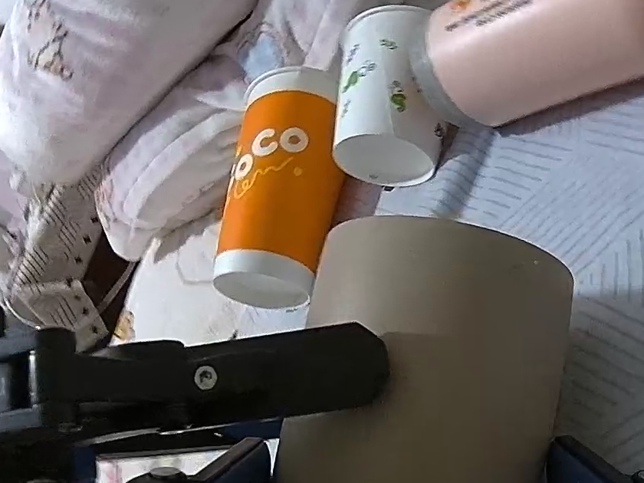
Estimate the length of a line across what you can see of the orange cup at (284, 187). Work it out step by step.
True span ≈ 6.6 cm
Edges: (231, 176), (337, 198)
Span in the image = √((337 − 231)² + (198 − 176)²) = 108 px
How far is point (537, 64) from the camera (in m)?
0.204
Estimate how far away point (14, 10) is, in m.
0.427
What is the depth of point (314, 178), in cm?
32.7
